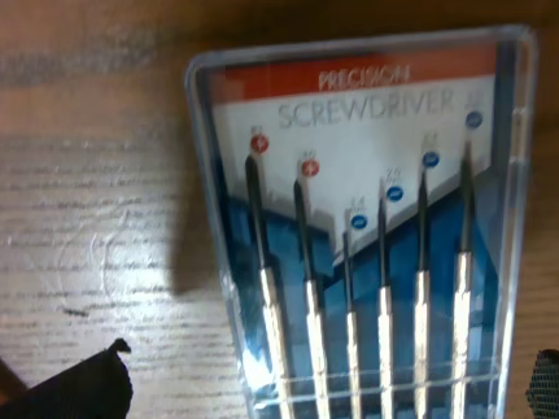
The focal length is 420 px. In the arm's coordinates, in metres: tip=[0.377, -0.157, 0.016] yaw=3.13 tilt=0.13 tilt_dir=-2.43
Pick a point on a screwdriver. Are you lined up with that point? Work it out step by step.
Screwdriver: at (273, 317)
Going straight down, the gripper lands at: (317, 327)
Error right in the image: about -0.012 m
Error up in the image: about 0.004 m
Image right, in the arm's axes = (cos(yaw), sin(yaw)) = (cos(3.13), sin(3.13)) = (-1.000, 0.012)
Image up, in the arm's axes = (-sin(yaw), cos(yaw)) = (-0.012, -1.000)
Move = error right * image right + error up * image up = -0.012 * (-1.000, 0.012) + 0.004 * (-0.012, -1.000) = (0.012, -0.004) m
Goal = tip + move = (0.377, -0.157) + (0.012, -0.004) = (0.389, -0.161) m
Length of the move = sqrt(0.012^2 + (-0.004)^2) = 0.013 m
Lined up (within 0.02 m)? 0.013 < 0.02, so yes
